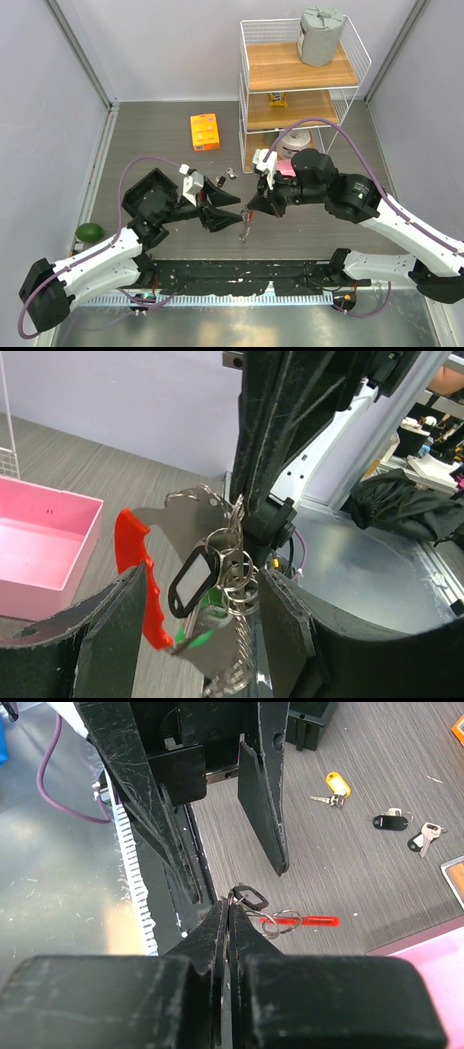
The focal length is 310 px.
**Question:** How far apart sideways are the gripper tips and the black tag at (193, 575), and in what direction (centimeters)? Count right as positive.
**Answer:** -0.6

**Question:** Estimate the left/right move needed to align the gripper with the pink tray at (20, 544). Use centimeters. Count right as positive.
**Answer:** -26.7

**Question:** How far away does the black tag at (193, 575) sit from the point where this was shot (centimeters)?
**Answer:** 15.7

**Question:** how far in front of the tool tip is the pink tray at (20, 544), along the approach
Use centimeters.
**Answer:** 19.4

